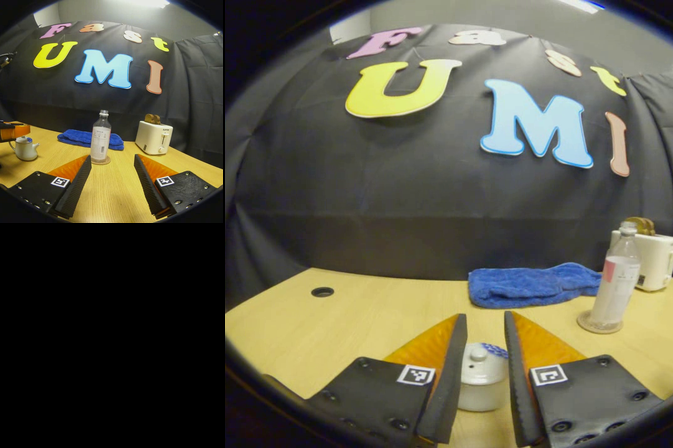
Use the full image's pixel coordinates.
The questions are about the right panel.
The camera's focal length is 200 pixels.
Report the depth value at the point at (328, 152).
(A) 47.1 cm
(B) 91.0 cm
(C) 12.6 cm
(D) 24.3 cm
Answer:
A
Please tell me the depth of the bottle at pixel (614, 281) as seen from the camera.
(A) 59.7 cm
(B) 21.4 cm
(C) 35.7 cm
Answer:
B
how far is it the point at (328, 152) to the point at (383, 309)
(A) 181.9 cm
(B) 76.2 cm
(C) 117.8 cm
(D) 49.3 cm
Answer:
D
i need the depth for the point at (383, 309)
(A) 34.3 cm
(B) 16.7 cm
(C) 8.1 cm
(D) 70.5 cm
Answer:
A
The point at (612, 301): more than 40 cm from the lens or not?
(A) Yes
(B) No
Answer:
B
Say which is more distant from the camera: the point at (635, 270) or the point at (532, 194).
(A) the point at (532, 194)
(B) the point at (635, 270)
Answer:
A
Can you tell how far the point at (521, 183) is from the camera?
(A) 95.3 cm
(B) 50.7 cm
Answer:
B
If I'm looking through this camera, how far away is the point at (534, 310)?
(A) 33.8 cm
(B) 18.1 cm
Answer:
A
